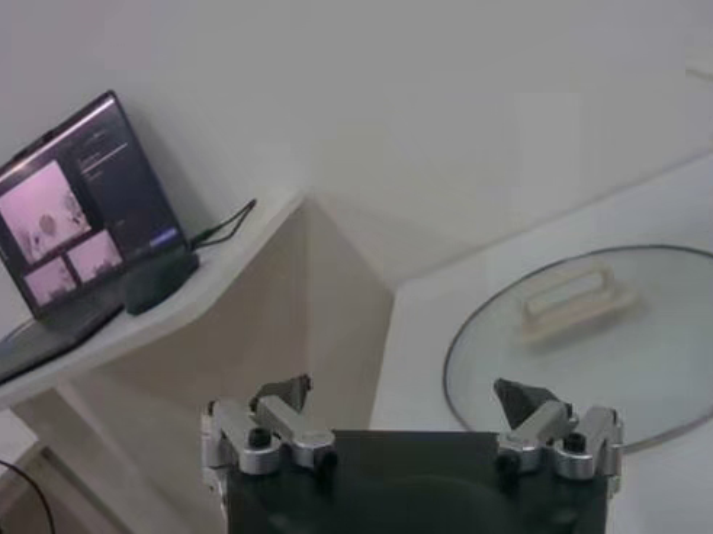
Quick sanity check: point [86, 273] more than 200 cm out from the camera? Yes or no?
no
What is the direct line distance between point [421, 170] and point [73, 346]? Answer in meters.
My estimate is 0.476 m.
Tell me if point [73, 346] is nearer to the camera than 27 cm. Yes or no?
no
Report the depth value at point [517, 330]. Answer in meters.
0.483 m, roughly.
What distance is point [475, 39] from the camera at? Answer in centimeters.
About 58.9 cm.
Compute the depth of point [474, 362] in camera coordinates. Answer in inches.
That's 18.7 in.
